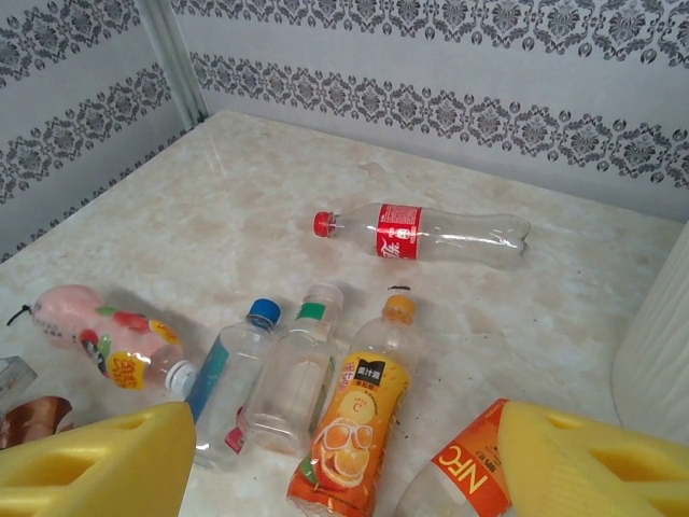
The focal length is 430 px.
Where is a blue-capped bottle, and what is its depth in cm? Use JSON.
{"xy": [231, 377], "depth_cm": 38.5}
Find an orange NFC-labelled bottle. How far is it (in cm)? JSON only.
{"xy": [465, 481], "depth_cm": 28.8}
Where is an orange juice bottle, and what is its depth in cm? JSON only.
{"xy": [361, 431], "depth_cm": 31.8}
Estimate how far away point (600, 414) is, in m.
0.365
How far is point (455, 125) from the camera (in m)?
0.593
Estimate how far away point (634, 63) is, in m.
0.440
